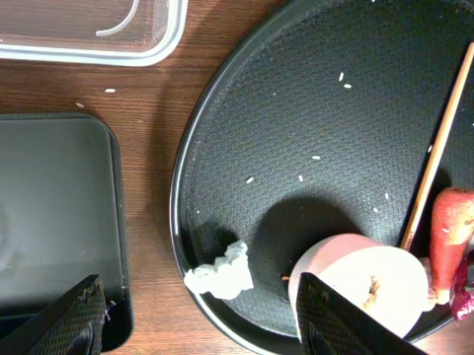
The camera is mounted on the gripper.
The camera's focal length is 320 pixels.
To be in line with the tissue wad, the fingertips should slide 1.5 centimeters right.
Along the gripper's pointing direction, the tissue wad lies ahead of the fingertips by 12.7 centimeters.
